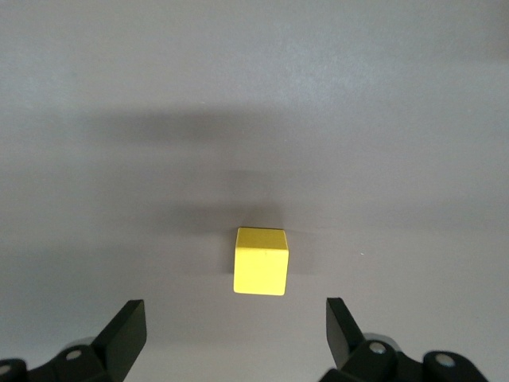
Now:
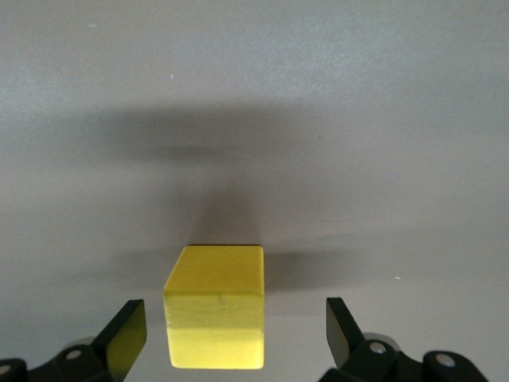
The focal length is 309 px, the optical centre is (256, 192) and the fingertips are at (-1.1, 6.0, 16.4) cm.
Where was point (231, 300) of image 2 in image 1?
[271, 253]
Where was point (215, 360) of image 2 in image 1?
[258, 288]
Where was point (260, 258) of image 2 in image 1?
[284, 236]
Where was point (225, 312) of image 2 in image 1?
[268, 261]
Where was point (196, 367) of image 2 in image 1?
[247, 292]
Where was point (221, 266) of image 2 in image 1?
[263, 238]
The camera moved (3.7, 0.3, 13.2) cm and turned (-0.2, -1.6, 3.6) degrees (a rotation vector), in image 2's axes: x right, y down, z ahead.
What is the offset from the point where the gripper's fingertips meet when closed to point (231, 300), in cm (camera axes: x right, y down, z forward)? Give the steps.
In image 1: (271, 253)
Lens distortion: small
Without the rotation = (271, 253) rotated by (0.2, 1.6, -3.6) degrees = (283, 251)
Disparity in x = 283 - 231 = 52 px
Pixels from centre = 283 - 256 = 27 px
Depth = (focal length * move right - pixels from centre * move ahead) / disparity = (309 * 3.7 - 27 * 13.2) / 52 = (1143.3 - 356.4) / 52 = 786.9 / 52 = 15.1 cm
Right of the camera = (x - centre x) * depth / focal length = (231 - 256) * 15.1 / 309 = -1.2 cm
Down from the camera = (y - centre y) * depth / focal length = (300 - 192) * 15.1 / 309 = 5.3 cm
Offset = (right, down, depth) - fingertips = (-1.2, 5.3, 15.1) - (-1.1, 6.0, 16.4) = (-0.1, -0.7, -1.3) cm
Is that point where the fingertips would close? yes
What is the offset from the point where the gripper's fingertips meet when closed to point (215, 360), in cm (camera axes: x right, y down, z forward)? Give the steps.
In image 1: (258, 288)
Lens distortion: small
Without the rotation = (258, 288) rotated by (0.2, 1.6, -3.6) degrees = (273, 286)
Disparity in y = 286 - 360 = -74 px
Pixels from centre = 286 - 192 = 94 px
Depth = (focal length * move down - pixels from centre * move ahead) / disparity = (309 * 0.3 - 94 * 13.2) / (-74) = (92.7 - 1240.8) / (-74) = -1148.1 / (-74) = 15.5 cm
Right of the camera = (x - centre x) * depth / focal length = (215 - 256) * 15.5 / 309 = -2.1 cm
Down from the camera = (y - centre y) * depth / focal length = (360 - 192) * 15.5 / 309 = 8.4 cm
Offset = (right, down, depth) - fingertips = (-2.1, 8.4, 15.5) - (-1.1, 6.0, 16.4) = (-1.0, 2.4, -0.9) cm
Is that point where the fingertips would close? no
